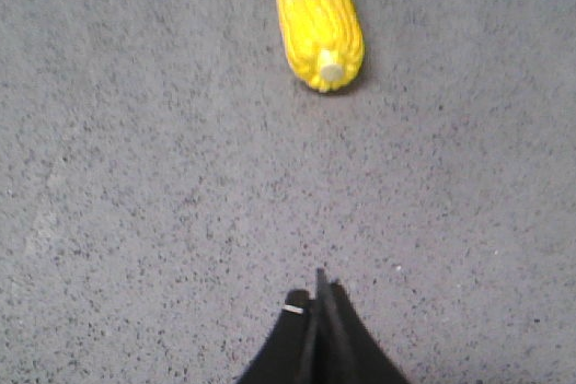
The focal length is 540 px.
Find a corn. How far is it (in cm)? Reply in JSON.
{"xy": [320, 30], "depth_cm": 32.9}
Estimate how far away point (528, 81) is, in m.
0.36
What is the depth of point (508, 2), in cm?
41.4
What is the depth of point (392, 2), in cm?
41.3
